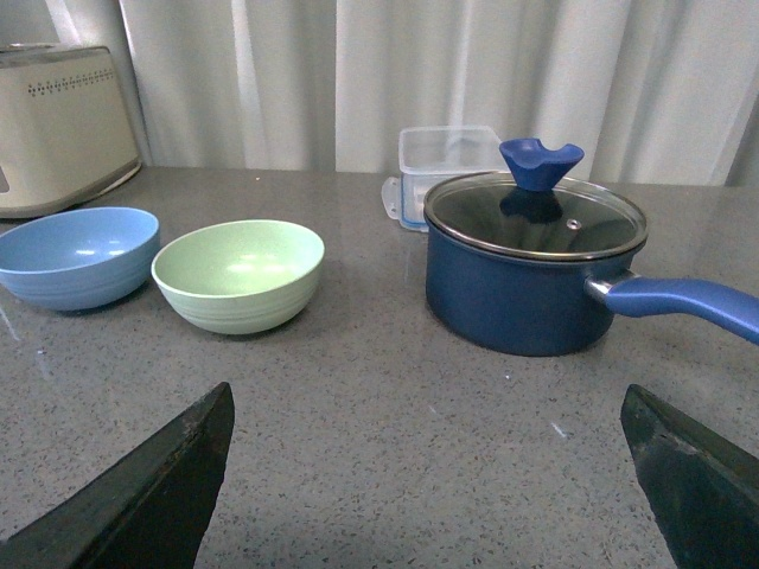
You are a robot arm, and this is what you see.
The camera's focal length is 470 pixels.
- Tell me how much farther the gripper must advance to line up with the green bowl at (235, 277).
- Around 30.2 centimeters to go.
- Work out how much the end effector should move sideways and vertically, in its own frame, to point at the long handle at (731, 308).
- The sideways and vertical offset from the gripper's axis to the long handle at (731, 308) is 17.1 centimeters to the right and 5.8 centimeters down.
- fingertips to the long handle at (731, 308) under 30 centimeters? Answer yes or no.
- yes
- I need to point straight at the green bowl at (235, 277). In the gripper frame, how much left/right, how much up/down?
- Aligning the claw with the green bowl at (235, 277) in the end effector's frame takes 14.1 centimeters to the left and 13.6 centimeters down.
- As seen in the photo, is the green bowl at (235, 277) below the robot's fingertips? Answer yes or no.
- No.
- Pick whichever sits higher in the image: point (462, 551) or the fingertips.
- The fingertips are higher in the image.
